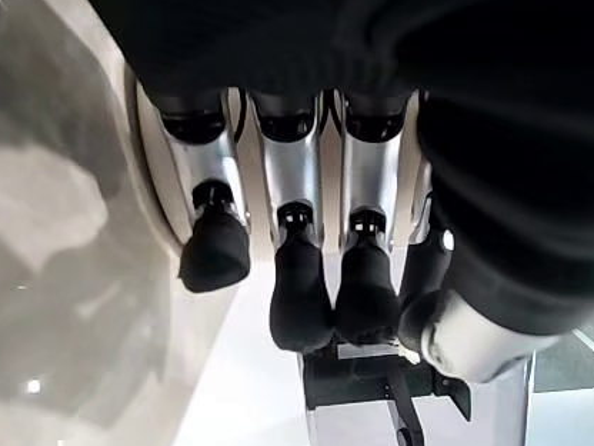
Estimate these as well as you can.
**Question:** How far off is the spot at pixel column 219, row 193 from whoever took this picture? [centimeters] Answer in JSON.
**Answer:** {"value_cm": 12.9}

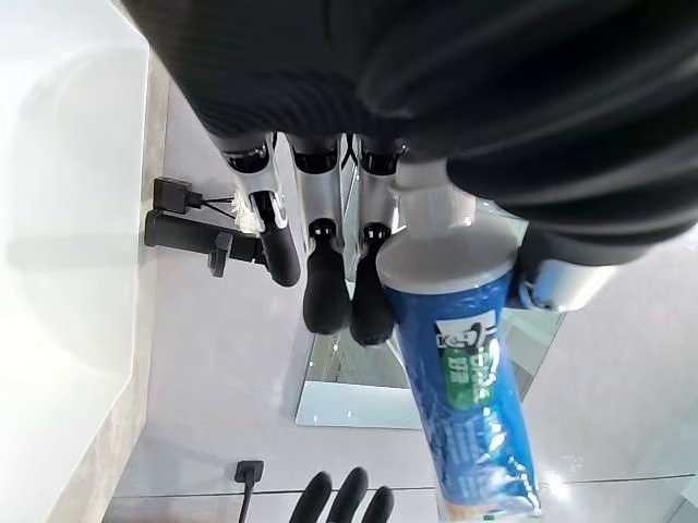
**Question:** How far off is the spot at pixel column 106, row 361 from whoever took this picture? [centimeters] Answer in JSON.
**Answer:** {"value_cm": 43.5}

